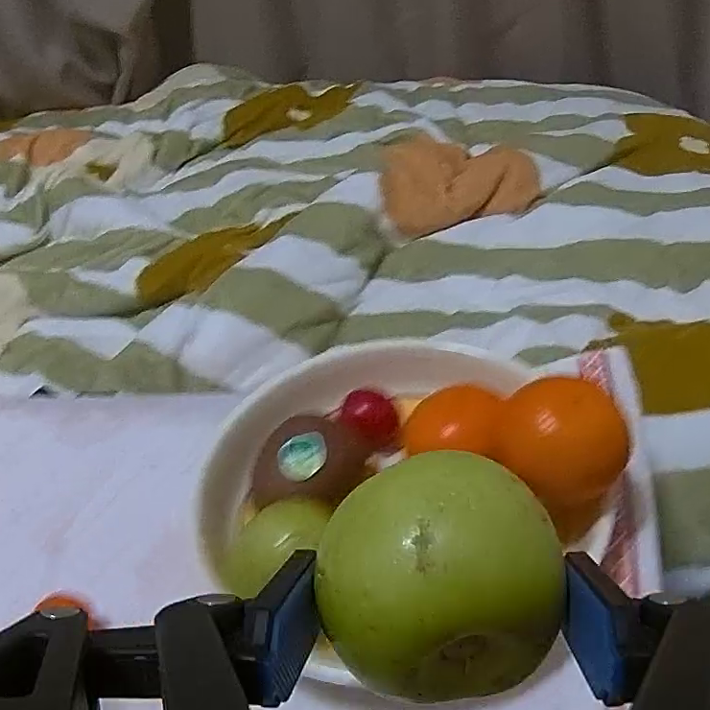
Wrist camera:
Operator: In a left-right mirrored copy of the photo, which side of the small orange fruit at (561, 440) is the large green apple at (438, 579) on, right or left?
Robot: right
Operator: If the large green apple at (438, 579) tows the small orange fruit at (561, 440) behind it, which way is the pair heading in the image, left or right?
Robot: left
Operator: To make the small orange fruit at (561, 440) as far from the camera as the large green apple at (438, 579), which way would the small orange fruit at (561, 440) need to move, away from the camera or toward the camera?
Robot: toward the camera
Operator: With depth measured from the camera, does `depth(the small orange fruit at (561, 440)) < depth(the large green apple at (438, 579))` hold?
Robot: no
